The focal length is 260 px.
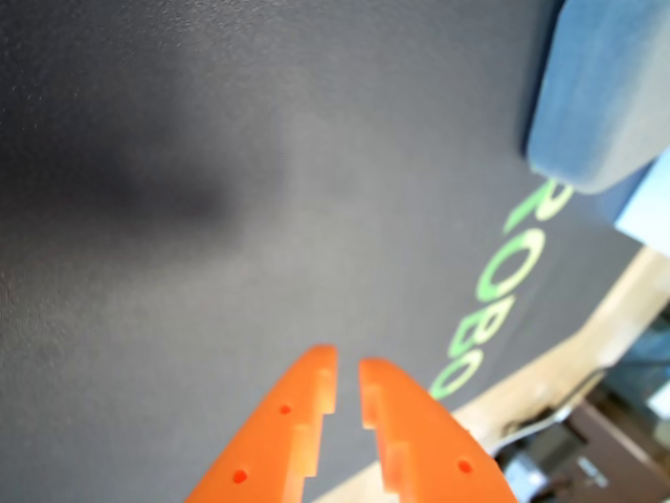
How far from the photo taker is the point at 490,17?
0.136 m

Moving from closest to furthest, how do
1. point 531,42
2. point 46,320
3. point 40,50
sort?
point 40,50, point 46,320, point 531,42

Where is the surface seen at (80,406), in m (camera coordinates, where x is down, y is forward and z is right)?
(0.085, 0.139, -0.136)

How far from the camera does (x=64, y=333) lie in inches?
4.64

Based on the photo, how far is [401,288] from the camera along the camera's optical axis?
0.219 metres

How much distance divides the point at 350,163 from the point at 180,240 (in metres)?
0.097

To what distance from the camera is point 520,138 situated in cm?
19.3

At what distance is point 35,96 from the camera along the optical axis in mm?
80

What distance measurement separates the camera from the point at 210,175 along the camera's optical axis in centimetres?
11.5

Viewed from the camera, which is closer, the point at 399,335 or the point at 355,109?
the point at 355,109

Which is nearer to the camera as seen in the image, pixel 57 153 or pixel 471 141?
pixel 57 153

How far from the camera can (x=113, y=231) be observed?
0.108 metres

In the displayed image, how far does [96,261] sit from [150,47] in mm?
87

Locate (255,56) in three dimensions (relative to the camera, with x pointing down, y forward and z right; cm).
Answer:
(-7.7, 10.2, -2.8)

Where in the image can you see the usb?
(607, 94)

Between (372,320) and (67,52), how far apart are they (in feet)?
0.734

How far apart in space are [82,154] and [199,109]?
45 millimetres

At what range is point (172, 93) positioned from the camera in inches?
3.86
